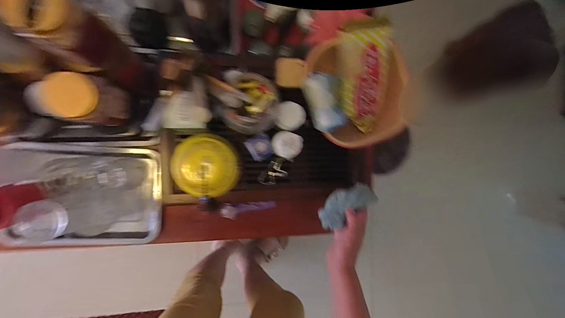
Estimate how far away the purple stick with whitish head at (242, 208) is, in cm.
57.3
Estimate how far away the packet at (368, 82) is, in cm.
46.9
